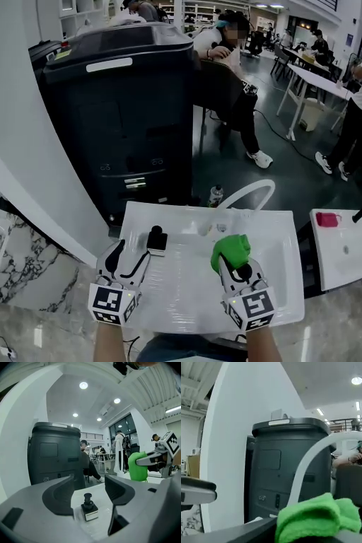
Query: How much further away from here is the spot at (265, 386) than the spot at (276, 505)?
Result: Approximately 1.37 meters.
Query: depth from camera for the spot at (326, 404)
Result: Approximately 5.27 meters.
Query: distance from the spot at (243, 399) to the cloth @ (311, 517)?
Result: Approximately 0.78 meters.
Query: Depth to the cloth @ (311, 517), please.
Result: Approximately 0.07 meters.
Query: Find the distance between the spot at (307, 380) and the camera.
Result: Approximately 4.32 meters.
